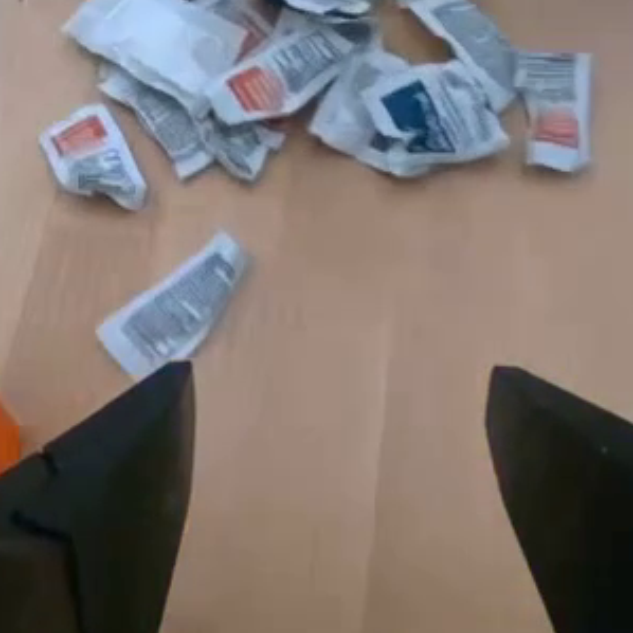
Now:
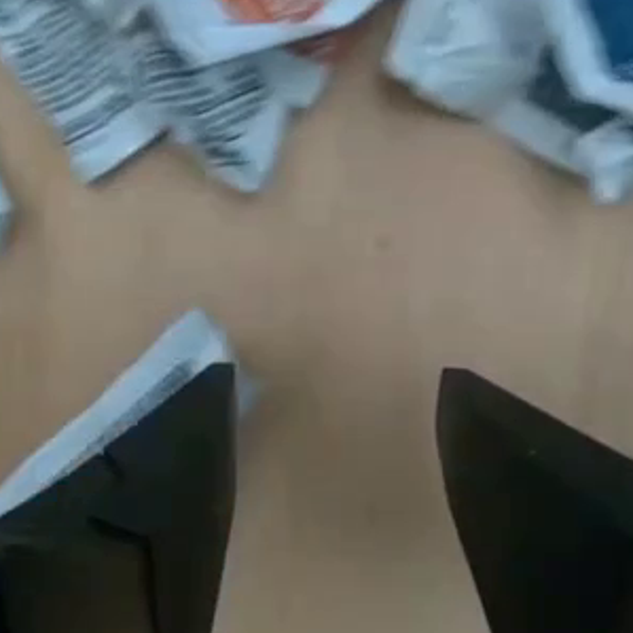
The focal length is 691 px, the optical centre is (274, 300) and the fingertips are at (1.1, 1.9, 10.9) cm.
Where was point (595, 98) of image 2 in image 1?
[388, 134]
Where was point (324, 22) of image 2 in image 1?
[282, 111]
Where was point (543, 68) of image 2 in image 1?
[373, 130]
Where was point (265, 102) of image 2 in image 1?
[258, 146]
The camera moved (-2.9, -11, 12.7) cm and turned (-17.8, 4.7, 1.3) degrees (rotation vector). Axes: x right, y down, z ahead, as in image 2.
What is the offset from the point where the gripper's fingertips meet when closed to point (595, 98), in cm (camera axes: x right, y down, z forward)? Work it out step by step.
Same point in image 1: (388, 134)
Lens distortion: small
Without the rotation = (388, 134) rotated by (17.8, -4.7, -1.3) degrees = (335, -119)
Disparity in x = 335 - 595 = -260 px
Pixels from centre = 335 - 274 = 61 px
Depth = (focal length * move right - pixels from centre * move ahead) / disparity = (691 * (-2.9) - 61 * 12.7) / (-260) = (-2003.9 - 774.7) / (-260) = -2778.6 / (-260) = 10.7 cm
Right of the camera = (x - centre x) * depth / focal length = (595 - 274) * 10.7 / 691 = 5.0 cm
Down from the camera = (y - centre y) * depth / focal length = (98 - 300) * 10.7 / 691 = -3.1 cm
From the fingertips = (right, down, depth) - fingertips = (5.0, -3.1, 10.7) - (1.1, 1.9, 10.9) = (3.9, -5.0, -0.2) cm
Would closing now pinch that exact spot? no
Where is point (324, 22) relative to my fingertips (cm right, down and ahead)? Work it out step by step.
Same point in image 1: (282, 111)
Lens distortion: small
Without the rotation = (282, 111) rotated by (17.8, -4.7, -1.3) degrees = (214, -151)
Disparity in y = -151 - 22 = -173 px
Pixels from centre = -151 - 300 = -451 px
Depth = (focal length * move down - pixels from centre * move ahead) / disparity = (691 * (-11) - (-451) * 12.7) / (-173) = (-7601 - (-5727.7)) / (-173) = -1873.3 / (-173) = 10.8 cm
Right of the camera = (x - centre x) * depth / focal length = (324 - 274) * 10.8 / 691 = 0.8 cm
Down from the camera = (y - centre y) * depth / focal length = (22 - 300) * 10.8 / 691 = -4.3 cm
From the fingertips = (right, down, depth) - fingertips = (0.8, -4.3, 10.8) - (1.1, 1.9, 10.9) = (-0.3, -6.2, -0.1) cm
Would closing now pinch that exact spot? no
